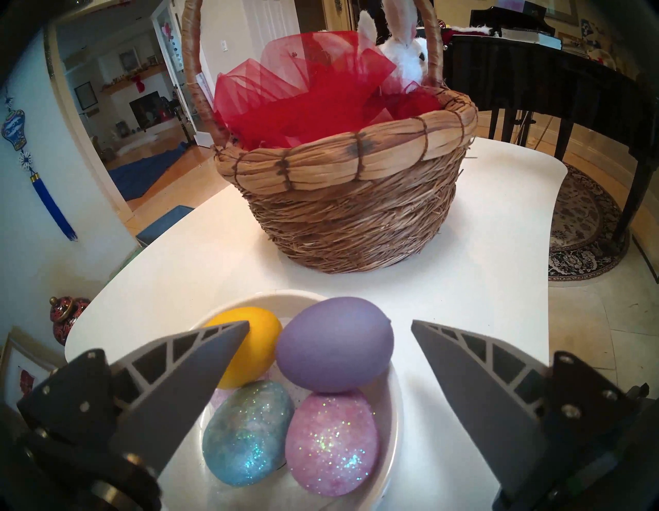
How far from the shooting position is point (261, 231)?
1.005ft

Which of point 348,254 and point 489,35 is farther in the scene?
point 489,35

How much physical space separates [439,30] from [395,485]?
348 mm

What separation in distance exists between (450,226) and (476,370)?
22.0cm

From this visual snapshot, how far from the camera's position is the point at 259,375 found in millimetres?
128

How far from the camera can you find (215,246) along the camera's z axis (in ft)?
0.98

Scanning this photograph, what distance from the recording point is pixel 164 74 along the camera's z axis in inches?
142.60

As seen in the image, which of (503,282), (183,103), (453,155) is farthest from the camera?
(183,103)

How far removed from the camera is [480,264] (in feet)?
0.72

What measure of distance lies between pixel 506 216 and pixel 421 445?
0.807 ft

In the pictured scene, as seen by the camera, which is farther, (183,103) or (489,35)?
(183,103)

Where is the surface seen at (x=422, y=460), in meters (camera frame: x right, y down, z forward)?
(0.052, 0.114, 0.123)

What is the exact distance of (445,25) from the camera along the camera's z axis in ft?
2.98

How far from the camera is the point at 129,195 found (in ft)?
8.55

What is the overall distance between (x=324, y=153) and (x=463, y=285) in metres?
0.16

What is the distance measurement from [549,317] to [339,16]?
494.1 cm

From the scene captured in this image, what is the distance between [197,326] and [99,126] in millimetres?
5938

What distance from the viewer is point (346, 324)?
0.10 metres

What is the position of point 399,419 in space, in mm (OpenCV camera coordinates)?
(30, 70, 101)

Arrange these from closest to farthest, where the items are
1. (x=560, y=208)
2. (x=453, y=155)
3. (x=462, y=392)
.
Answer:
(x=462, y=392) → (x=453, y=155) → (x=560, y=208)

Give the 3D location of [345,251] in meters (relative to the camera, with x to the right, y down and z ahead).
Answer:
(0.013, -0.004, 0.205)

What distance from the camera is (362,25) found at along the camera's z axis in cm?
21.3
